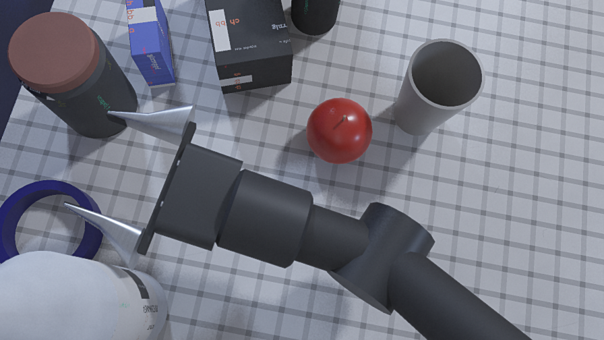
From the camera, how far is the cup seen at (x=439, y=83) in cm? 50 cm.
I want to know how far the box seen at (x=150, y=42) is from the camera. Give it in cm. 46 cm.
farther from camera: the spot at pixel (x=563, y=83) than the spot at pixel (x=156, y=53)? Yes.
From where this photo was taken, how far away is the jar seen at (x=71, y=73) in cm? 39 cm.
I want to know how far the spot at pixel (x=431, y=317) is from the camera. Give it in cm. 34 cm.
